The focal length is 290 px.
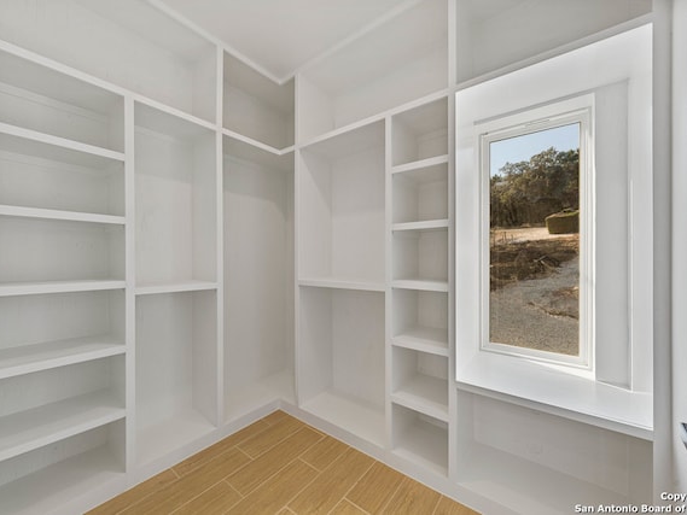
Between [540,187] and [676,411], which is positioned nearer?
[676,411]

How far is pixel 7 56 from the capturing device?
1174 millimetres

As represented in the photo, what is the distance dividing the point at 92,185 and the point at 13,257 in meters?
0.47

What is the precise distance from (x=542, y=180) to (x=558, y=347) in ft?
3.01

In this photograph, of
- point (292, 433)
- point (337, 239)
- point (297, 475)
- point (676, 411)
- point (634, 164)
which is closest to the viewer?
point (676, 411)

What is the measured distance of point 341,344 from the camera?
2.20m

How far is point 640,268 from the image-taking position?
3.94 ft

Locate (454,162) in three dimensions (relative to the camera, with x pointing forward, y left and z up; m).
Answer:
(1.31, -0.52, 0.44)

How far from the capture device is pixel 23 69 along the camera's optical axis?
4.12 ft

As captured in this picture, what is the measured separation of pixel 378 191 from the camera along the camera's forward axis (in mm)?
1976

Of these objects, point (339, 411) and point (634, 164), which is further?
point (339, 411)

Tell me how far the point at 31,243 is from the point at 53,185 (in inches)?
11.6

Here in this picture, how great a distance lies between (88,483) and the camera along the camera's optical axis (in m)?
1.36

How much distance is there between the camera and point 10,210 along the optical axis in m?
1.15

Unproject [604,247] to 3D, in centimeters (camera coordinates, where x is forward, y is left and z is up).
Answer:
(129, -122, 5)

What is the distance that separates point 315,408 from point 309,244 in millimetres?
1125

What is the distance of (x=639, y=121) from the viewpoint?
1.21m

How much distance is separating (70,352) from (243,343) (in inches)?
41.4

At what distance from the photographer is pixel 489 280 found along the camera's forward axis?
1727mm

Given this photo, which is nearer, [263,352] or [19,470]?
[19,470]

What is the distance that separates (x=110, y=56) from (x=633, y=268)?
285 centimetres

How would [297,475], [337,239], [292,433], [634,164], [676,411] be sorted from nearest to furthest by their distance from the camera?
[676,411]
[634,164]
[297,475]
[292,433]
[337,239]

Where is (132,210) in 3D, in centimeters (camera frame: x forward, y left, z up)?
(144, 101, 23)
